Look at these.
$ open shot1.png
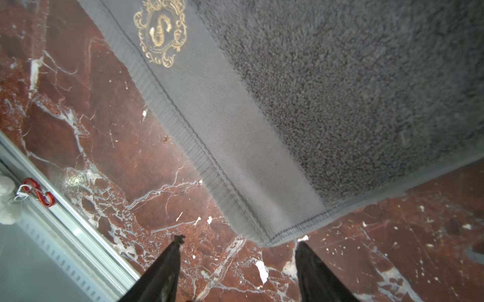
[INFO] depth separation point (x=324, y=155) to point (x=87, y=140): 0.060 meters
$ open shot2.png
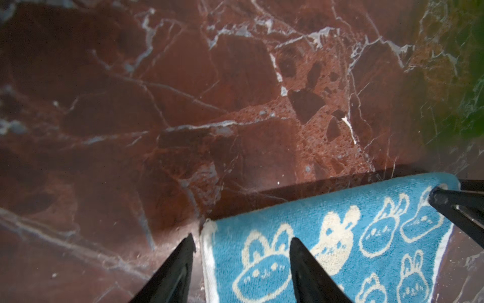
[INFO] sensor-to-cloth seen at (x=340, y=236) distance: 0.141 meters
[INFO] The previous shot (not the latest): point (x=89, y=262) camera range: 0.254 meters
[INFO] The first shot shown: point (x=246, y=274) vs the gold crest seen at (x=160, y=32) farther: point (x=246, y=274)
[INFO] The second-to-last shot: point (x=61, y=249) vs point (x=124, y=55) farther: point (x=61, y=249)
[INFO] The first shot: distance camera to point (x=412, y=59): 0.102 meters
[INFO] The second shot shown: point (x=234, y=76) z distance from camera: 0.108 meters
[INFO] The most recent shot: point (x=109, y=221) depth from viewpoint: 0.096 meters
